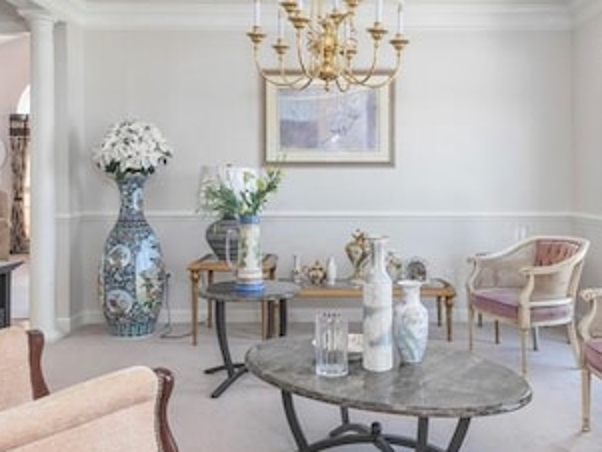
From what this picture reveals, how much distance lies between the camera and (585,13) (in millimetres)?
4828

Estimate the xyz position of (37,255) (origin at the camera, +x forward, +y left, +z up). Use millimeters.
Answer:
(4841, 1967, -208)

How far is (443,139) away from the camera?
5.23 m

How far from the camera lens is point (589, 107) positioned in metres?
4.82

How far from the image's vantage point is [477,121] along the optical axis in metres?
5.21

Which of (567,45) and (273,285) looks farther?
(567,45)

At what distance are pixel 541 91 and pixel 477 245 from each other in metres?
1.39

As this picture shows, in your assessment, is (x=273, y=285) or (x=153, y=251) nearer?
(x=273, y=285)

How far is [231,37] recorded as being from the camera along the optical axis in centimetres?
519

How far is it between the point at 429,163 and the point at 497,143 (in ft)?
1.95

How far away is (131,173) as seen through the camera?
4.76 m

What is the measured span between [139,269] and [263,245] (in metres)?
1.03

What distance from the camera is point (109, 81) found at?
5271mm

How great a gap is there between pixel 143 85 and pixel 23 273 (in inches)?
184

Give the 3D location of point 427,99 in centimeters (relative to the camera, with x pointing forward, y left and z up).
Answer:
(519, -106, 106)

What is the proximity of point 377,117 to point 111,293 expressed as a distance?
2511 mm

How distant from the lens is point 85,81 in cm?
526

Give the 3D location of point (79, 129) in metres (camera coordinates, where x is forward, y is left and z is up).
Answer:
(5.21, 1.80, 0.80)

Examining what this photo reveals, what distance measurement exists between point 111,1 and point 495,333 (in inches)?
157

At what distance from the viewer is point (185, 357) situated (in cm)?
440
